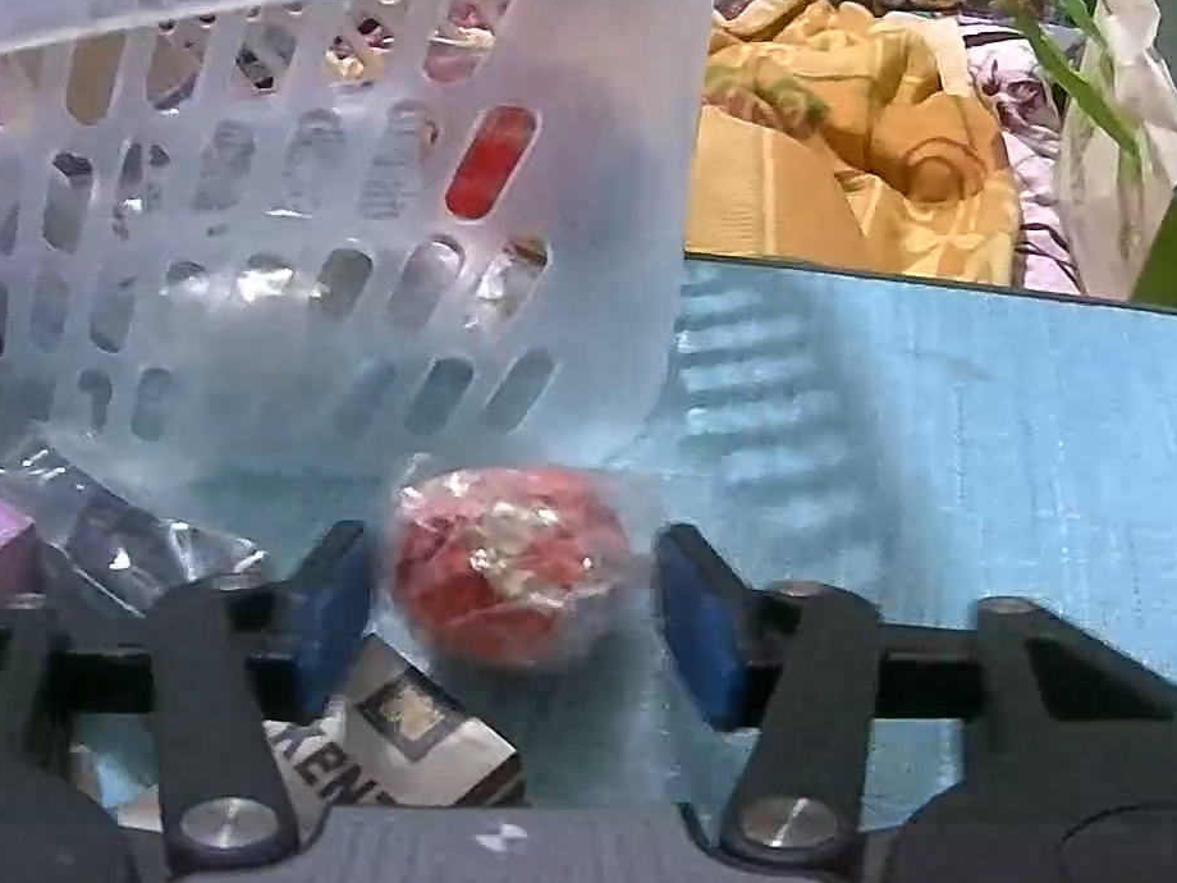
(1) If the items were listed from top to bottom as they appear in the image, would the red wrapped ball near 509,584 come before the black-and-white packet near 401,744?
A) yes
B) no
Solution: A
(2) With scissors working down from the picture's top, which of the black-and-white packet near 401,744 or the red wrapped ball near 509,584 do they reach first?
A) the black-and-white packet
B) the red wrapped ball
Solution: B
